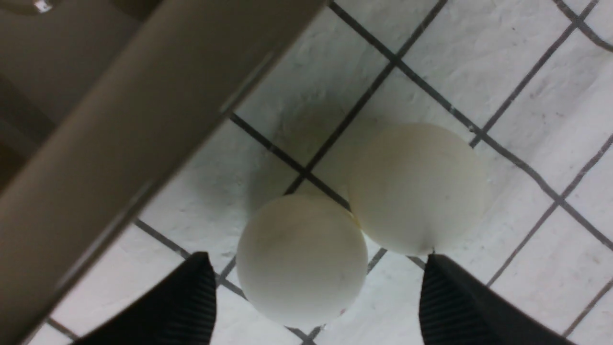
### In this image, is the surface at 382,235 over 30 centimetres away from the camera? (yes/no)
No

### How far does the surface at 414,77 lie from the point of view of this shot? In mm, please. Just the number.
148

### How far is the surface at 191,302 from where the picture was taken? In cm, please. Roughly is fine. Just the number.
10

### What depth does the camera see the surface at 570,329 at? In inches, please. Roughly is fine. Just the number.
7

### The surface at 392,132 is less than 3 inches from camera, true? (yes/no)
No

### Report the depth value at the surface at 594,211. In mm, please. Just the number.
159

